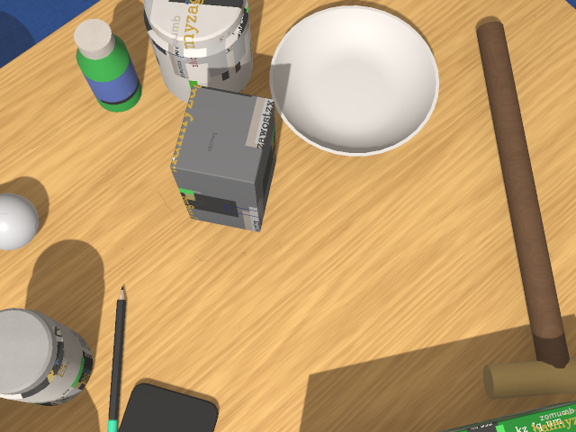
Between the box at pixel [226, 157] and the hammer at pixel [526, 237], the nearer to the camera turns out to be the box.
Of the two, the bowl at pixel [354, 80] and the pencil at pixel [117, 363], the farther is the bowl.
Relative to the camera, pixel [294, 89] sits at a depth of 64.5 cm.
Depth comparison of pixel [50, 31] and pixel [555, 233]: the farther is pixel [50, 31].
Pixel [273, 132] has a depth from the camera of 55.6 cm.
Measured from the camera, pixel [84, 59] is 57.7 cm away.
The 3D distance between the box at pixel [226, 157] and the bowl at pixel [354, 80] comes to 20.2 cm.
